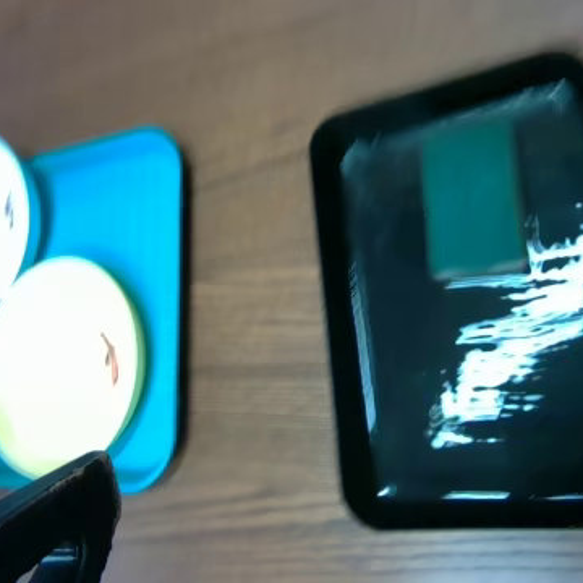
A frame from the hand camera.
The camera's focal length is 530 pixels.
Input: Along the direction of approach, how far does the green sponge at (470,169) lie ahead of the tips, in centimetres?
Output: Around 25.7 centimetres
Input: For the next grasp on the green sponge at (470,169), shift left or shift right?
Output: Right
